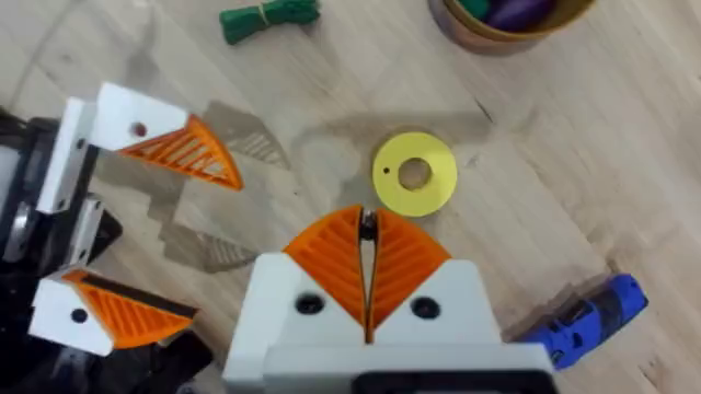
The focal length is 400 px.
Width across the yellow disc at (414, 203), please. 8.7 centimetres
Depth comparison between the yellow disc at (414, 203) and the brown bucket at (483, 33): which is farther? the yellow disc
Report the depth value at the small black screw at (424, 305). 13.7 centimetres
